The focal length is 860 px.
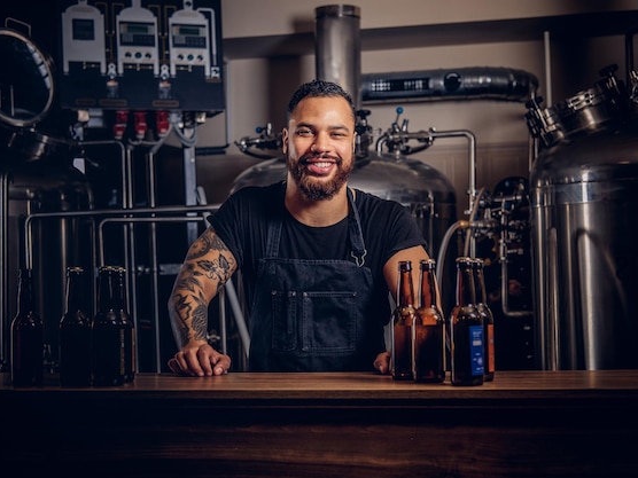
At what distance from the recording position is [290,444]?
1.83 metres

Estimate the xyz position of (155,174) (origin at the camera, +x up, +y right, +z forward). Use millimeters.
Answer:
(422, -1073, 5663)

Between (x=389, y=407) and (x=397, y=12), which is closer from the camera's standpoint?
(x=389, y=407)

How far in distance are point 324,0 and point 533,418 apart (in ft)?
13.7

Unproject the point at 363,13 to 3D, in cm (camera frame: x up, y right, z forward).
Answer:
(139, 27, 530)

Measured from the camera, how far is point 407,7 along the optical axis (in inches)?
207

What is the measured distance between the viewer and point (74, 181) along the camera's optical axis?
15.1 feet

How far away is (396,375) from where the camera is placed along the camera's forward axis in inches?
78.6

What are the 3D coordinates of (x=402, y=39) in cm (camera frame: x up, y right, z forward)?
(128, 53, 555)

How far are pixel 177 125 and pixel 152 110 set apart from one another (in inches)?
8.3

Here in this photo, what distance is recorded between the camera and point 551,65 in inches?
219

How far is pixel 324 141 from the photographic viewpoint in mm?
2682

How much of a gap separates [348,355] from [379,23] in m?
3.12

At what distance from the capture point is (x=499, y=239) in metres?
4.95

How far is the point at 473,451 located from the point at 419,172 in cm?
301

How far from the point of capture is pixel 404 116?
569 cm

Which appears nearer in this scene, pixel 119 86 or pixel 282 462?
pixel 282 462

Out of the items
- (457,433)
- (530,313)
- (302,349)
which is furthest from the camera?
(530,313)

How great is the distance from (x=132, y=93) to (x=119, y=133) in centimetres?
29

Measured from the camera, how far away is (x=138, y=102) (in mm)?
4760

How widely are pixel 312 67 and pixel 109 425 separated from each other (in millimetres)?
4320

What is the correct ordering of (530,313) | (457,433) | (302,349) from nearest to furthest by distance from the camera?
1. (457,433)
2. (302,349)
3. (530,313)
